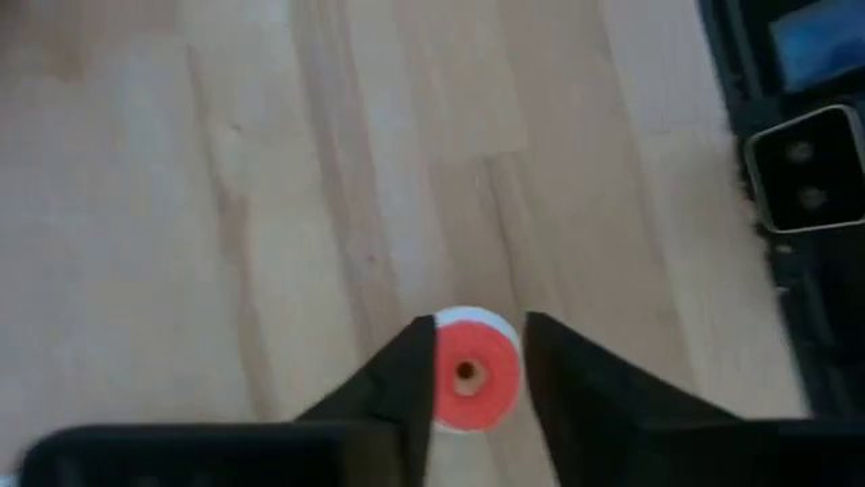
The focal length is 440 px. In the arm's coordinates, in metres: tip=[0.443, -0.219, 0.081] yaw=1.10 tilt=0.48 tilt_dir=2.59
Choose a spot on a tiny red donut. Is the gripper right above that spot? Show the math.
Tiny red donut: pixel (473, 342)
Spot straight below the gripper: (456, 317)
Offset right in the image ≈ 0.007 m
Offset up in the image ≈ -0.010 m
Image right, in the arm's axes = (cos(yaw), sin(yaw)) = (cos(1.10), sin(1.10)) = (0.454, 0.891)
Image up, in the arm's axes = (-sin(yaw), cos(yaw)) = (-0.891, 0.454)
Move = offset right × image right + offset up × image up = 0.007 × (0.454, 0.891) + (-0.010) × (-0.891, 0.454) = (0.012, 0.002) m
Target = tip + move = (0.443, -0.219) + (0.012, 0.002) = (0.455, -0.217) m
Length of the move = √(0.012² + 0.002²) = 0.012 m
Lined up (within 0.02 m)? 0.012 < 0.02, so yes
